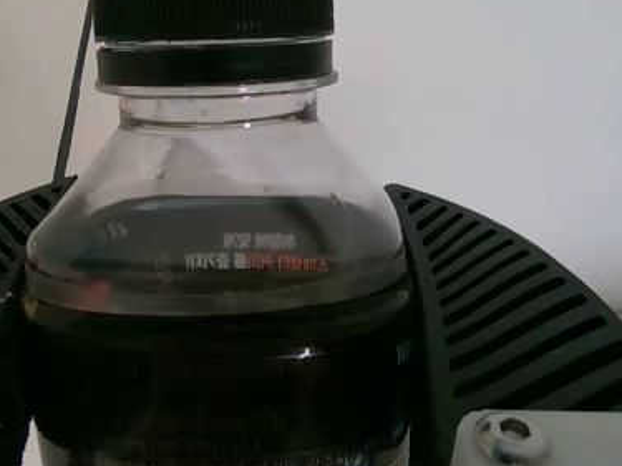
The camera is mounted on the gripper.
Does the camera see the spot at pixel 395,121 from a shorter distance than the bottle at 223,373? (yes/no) no
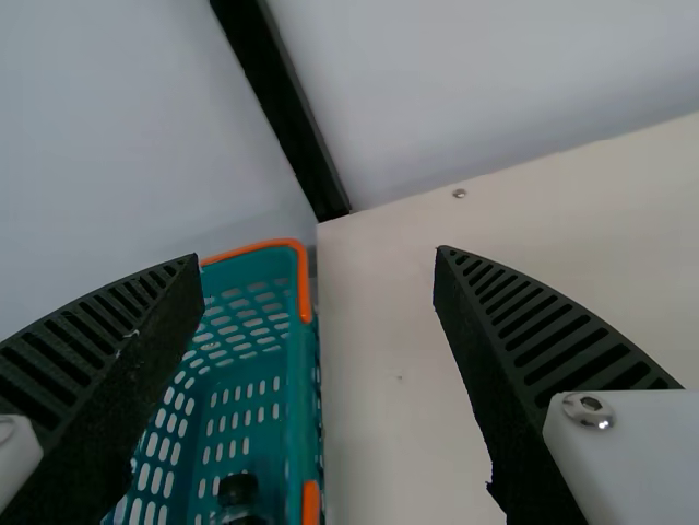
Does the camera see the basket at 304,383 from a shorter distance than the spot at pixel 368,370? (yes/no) yes
